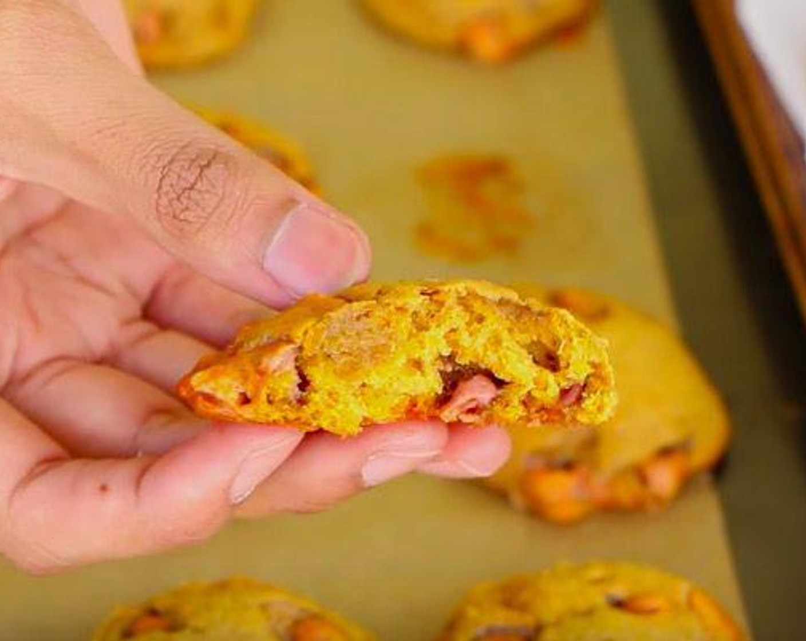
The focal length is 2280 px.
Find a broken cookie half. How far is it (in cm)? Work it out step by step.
Position in the image: (410, 361)
Opposite edges: (181, 380), (607, 355)
Size in pixels = √((607 − 181)² + (380 − 355)²) = 427 px
Physical size ≈ 6.2 cm
Distance from the camera = focal length × physical size / size in pixels = 2280 × 6.2 / 427 = 33.1 cm
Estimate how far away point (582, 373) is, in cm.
33.3
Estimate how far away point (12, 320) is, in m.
0.396
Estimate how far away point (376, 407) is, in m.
0.329
